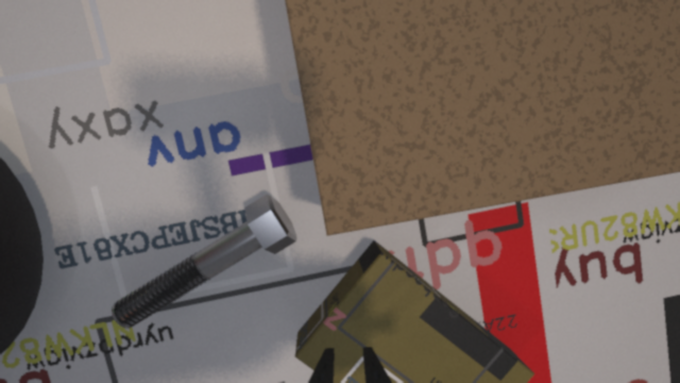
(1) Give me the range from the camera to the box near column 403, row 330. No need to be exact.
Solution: 18 cm
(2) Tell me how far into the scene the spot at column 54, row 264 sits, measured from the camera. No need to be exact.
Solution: 19 cm
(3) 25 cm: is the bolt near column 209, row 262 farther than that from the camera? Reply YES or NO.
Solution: NO
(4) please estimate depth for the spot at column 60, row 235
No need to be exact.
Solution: 19 cm
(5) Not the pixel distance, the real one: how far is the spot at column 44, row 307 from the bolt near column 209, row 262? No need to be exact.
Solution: 10 cm
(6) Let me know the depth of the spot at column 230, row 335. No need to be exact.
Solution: 20 cm
